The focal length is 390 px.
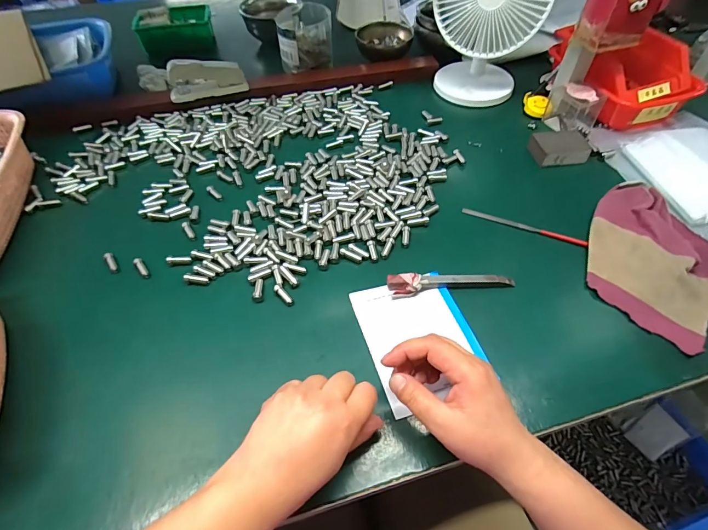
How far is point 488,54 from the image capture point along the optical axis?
627 mm

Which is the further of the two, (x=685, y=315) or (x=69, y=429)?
(x=685, y=315)

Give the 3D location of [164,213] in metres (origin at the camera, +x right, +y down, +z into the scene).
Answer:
(-0.247, -0.068, 0.511)

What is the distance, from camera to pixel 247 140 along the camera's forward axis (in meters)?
0.61

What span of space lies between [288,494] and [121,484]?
0.17m

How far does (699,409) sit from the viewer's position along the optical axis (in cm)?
97.4

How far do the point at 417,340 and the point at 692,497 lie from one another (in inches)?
41.36

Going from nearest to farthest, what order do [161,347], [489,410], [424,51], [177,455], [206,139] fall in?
1. [489,410]
2. [177,455]
3. [161,347]
4. [206,139]
5. [424,51]

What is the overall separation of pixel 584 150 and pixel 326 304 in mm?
442

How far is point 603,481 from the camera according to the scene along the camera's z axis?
945mm

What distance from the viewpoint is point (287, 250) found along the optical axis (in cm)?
46.5

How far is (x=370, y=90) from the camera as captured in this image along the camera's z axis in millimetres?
717

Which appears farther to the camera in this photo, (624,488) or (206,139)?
(624,488)

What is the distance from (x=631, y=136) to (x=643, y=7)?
0.544ft

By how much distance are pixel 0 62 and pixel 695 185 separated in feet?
3.16

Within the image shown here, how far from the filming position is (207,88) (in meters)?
0.66

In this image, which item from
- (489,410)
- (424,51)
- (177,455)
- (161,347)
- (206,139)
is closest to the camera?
(489,410)

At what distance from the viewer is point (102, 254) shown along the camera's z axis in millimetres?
468

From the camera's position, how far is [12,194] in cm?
49.9

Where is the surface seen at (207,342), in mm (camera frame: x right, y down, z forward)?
(-151, 80, 404)

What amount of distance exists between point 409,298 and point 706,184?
406 millimetres

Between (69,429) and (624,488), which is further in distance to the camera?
(624,488)

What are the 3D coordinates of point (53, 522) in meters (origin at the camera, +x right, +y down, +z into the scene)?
(-0.240, 0.206, 0.312)
